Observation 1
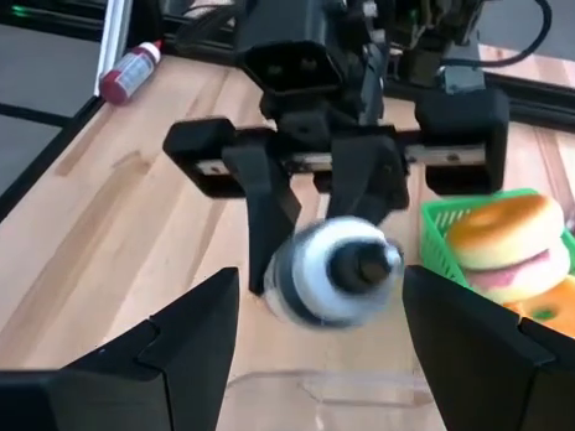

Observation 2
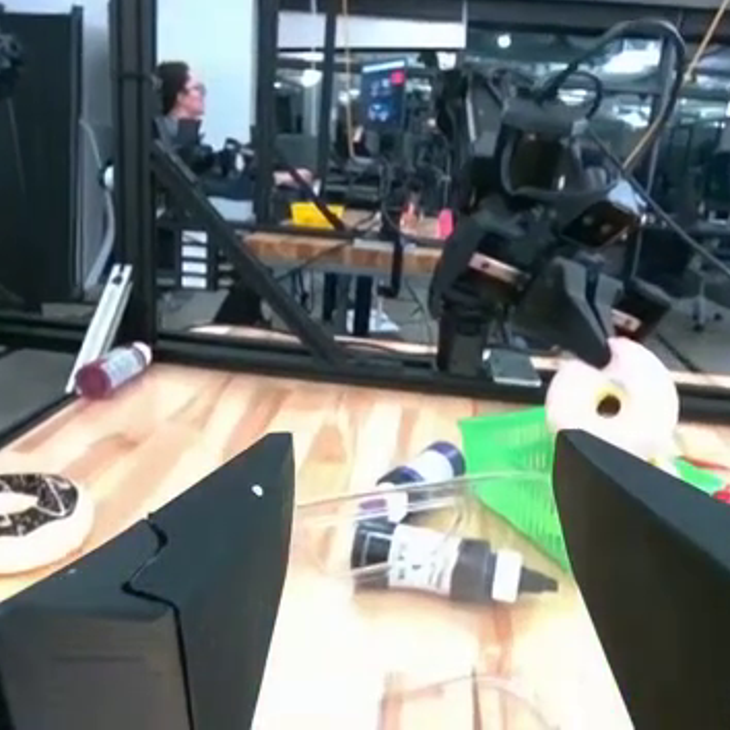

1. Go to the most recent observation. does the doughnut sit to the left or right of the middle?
Left.
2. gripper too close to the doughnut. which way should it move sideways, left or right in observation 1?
Left.
